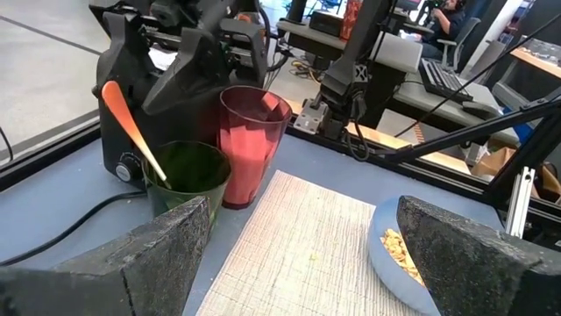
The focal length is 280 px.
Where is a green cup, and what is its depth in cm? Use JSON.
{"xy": [194, 162], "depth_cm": 33.4}
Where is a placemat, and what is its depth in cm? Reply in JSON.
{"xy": [296, 271], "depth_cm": 34.8}
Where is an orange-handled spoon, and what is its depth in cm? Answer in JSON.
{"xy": [111, 93], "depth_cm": 24.5}
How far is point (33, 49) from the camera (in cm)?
244.8
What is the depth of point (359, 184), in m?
0.525
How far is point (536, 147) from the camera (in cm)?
50.2
